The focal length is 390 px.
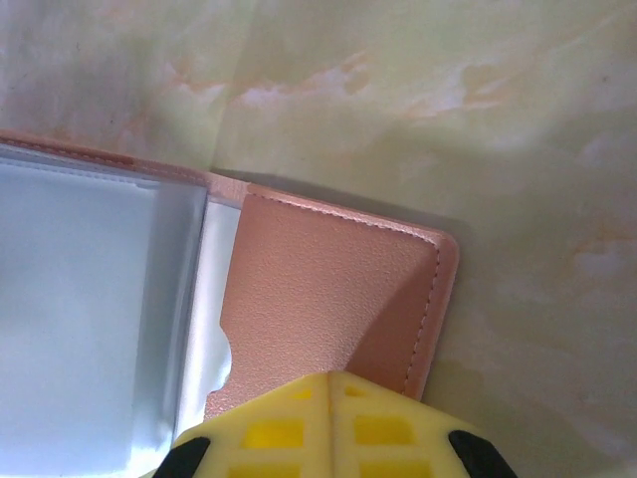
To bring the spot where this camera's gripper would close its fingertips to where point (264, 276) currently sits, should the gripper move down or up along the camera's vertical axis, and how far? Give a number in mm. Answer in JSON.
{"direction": "up", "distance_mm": 27}

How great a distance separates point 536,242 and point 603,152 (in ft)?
0.06

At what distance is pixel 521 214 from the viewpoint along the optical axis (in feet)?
0.25

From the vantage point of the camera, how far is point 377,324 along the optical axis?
90 millimetres

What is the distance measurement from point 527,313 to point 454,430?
0.03 metres

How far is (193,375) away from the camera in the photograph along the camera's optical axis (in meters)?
0.12

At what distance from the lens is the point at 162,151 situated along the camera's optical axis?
0.445 ft

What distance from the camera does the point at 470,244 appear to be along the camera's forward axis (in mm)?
82

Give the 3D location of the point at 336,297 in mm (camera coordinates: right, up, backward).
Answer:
(4, -14, -95)

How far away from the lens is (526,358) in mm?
77

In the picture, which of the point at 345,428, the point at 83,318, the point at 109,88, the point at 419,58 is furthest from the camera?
the point at 109,88

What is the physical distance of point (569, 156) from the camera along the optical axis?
72 mm

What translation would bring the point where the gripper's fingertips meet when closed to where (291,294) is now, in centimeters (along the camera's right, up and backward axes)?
(-1.0, 2.2, -0.8)

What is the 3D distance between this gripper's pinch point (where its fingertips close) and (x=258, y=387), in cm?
2.5

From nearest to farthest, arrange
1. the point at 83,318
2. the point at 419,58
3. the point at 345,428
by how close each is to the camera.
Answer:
1. the point at 345,428
2. the point at 419,58
3. the point at 83,318

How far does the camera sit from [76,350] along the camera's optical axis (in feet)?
0.36

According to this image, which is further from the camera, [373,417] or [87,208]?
[87,208]

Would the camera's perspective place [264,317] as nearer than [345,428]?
No

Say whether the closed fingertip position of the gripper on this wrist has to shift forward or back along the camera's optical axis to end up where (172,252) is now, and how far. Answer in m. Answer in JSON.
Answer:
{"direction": "forward", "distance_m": 0.022}

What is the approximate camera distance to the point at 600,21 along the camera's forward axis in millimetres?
69

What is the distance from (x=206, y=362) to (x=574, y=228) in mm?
102

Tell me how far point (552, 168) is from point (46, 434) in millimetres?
148

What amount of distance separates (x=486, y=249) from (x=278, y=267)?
5.1 cm

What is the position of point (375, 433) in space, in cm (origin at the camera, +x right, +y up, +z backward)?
(1.0, -3.6, -7.2)

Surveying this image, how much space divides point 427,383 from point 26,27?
0.24 metres

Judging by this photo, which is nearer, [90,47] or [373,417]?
[373,417]

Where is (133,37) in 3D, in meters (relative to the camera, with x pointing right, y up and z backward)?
(-0.070, 0.076, -0.143)
